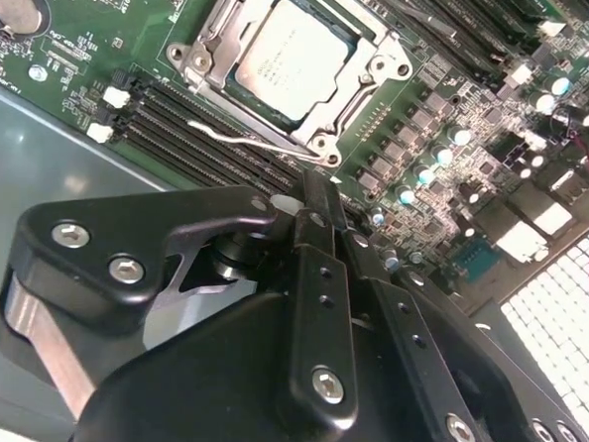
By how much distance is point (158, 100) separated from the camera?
19.6 centimetres

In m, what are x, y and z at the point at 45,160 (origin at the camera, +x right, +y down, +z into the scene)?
(-0.134, -0.033, 0.206)

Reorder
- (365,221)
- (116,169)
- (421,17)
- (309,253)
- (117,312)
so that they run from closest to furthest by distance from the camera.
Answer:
(117,312) < (309,253) < (421,17) < (116,169) < (365,221)

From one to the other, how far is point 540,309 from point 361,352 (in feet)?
0.522

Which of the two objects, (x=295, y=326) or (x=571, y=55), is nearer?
(x=295, y=326)

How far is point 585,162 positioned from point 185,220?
20.9 cm

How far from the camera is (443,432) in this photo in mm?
63

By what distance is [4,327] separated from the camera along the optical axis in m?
0.075

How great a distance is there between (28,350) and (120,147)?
0.153 meters

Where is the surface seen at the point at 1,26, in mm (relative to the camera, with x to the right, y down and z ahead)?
(-138, -92, 178)

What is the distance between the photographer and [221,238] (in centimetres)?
10.7

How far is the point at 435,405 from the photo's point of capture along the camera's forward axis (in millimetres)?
67

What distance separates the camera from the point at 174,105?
0.196 m

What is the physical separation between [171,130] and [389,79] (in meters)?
0.115

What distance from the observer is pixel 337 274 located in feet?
0.313

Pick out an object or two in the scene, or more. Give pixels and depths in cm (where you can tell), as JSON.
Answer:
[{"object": "green board", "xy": [59, 66], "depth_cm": 18.8}, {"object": "thin wire lever", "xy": [257, 144]}, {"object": "socket", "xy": [298, 62], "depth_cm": 18.2}]

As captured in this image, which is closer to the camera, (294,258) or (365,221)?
(294,258)

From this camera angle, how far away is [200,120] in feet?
0.657
